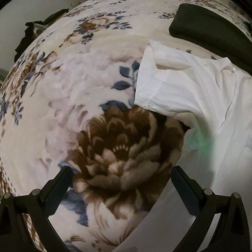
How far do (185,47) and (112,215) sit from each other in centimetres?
30.6

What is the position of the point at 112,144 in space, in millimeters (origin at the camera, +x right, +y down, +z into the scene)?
(-17, 23, 145)

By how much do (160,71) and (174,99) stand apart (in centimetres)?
5.4

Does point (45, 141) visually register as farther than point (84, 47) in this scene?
No

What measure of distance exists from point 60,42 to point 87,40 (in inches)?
3.97

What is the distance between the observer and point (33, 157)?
0.15 meters

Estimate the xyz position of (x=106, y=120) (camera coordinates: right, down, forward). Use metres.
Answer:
(-0.025, -0.007, 0.154)

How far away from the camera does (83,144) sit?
0.15m

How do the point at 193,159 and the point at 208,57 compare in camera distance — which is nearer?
the point at 193,159

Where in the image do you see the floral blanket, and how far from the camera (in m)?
(66, 101), 0.171 m

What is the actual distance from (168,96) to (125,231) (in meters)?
0.19

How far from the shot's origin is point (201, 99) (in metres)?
0.14

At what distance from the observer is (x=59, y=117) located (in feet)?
0.54

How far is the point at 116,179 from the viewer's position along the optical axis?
5.17 inches

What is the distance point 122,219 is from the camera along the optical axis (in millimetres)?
114

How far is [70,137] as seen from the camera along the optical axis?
15.3cm

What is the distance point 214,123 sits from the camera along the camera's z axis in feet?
0.41

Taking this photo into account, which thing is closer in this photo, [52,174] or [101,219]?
[101,219]

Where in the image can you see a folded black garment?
(221, 37)
